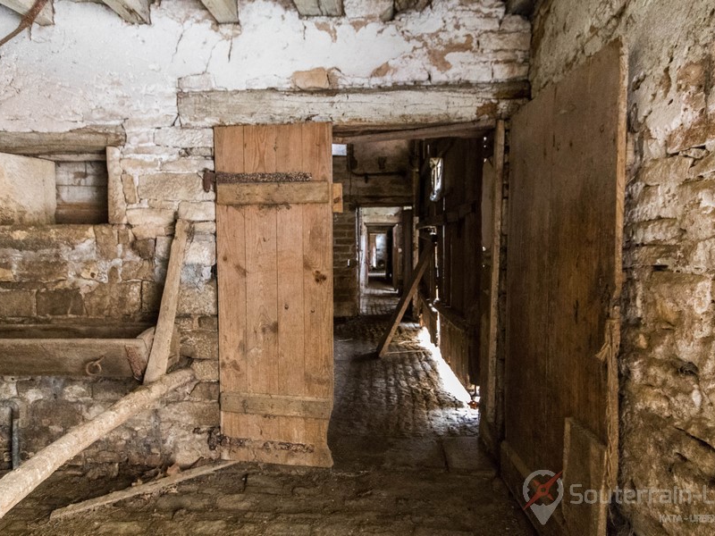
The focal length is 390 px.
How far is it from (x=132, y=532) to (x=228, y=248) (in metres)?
1.65

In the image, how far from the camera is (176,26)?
2.54 meters

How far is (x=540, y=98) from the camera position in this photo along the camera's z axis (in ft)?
6.80

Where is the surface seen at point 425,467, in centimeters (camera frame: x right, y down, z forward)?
(47, 136, 266)

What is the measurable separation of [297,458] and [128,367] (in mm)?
1218

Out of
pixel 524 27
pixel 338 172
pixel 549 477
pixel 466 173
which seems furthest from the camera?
pixel 338 172

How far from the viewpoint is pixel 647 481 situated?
1.44m

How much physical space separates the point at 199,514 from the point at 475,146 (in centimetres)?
351

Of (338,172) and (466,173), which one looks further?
(338,172)

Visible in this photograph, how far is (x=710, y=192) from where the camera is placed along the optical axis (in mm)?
1221

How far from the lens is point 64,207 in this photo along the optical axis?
289 cm

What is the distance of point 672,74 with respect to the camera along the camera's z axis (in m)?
1.36

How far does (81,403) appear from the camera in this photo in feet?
8.77

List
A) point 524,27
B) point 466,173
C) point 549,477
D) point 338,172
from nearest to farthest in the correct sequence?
1. point 549,477
2. point 524,27
3. point 466,173
4. point 338,172

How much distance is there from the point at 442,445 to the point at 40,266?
3083 mm

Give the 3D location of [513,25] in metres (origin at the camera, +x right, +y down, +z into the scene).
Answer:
(0.98, -1.52, 2.44)

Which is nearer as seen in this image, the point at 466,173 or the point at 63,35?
the point at 63,35

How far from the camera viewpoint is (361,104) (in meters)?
2.52

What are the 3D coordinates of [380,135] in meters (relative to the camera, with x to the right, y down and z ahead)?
(0.16, -0.92, 2.71)

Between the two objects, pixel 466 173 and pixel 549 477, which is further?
pixel 466 173

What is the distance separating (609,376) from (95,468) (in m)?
3.13

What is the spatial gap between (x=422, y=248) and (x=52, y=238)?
554 cm

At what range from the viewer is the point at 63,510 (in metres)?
2.26
